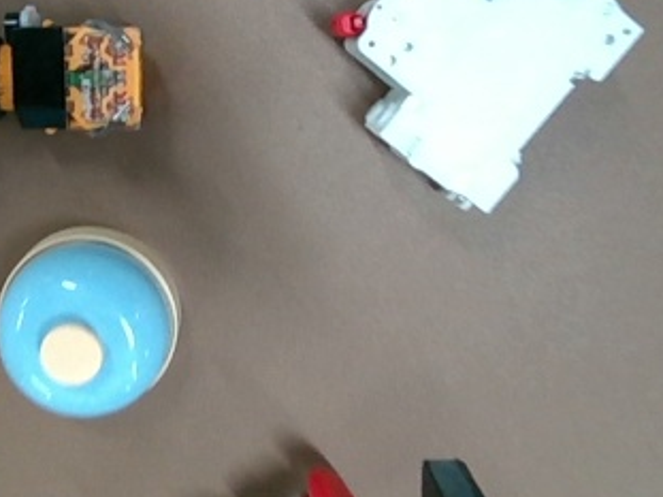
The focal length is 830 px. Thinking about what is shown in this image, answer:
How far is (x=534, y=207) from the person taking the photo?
302mm

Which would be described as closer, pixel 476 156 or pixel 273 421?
pixel 476 156

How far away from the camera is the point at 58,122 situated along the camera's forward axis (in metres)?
0.251

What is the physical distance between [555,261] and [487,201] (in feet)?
0.186

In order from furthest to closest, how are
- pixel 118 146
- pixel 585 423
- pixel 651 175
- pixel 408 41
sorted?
1. pixel 585 423
2. pixel 651 175
3. pixel 118 146
4. pixel 408 41

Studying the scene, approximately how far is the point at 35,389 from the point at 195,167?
0.299ft

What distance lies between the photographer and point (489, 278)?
12.06 inches

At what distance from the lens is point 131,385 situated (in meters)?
0.266

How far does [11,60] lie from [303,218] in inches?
4.44

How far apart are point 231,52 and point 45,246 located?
9.2 cm

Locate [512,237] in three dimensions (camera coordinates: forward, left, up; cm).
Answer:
(30.3, -6.3, 0.4)

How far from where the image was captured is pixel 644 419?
32.5cm

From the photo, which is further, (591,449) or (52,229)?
(591,449)

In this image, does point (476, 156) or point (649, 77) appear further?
point (649, 77)

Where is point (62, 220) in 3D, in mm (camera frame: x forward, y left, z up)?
(285, 96, 10)

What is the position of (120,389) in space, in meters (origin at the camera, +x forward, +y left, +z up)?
(0.265, 0.068, -0.045)

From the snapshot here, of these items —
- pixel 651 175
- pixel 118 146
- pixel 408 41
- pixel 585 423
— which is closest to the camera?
pixel 408 41

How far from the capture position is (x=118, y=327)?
0.259 metres

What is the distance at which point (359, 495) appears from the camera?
322 millimetres

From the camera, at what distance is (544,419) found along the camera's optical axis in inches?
12.66

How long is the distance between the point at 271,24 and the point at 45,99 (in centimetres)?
8.1

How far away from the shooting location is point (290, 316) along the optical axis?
0.302 meters
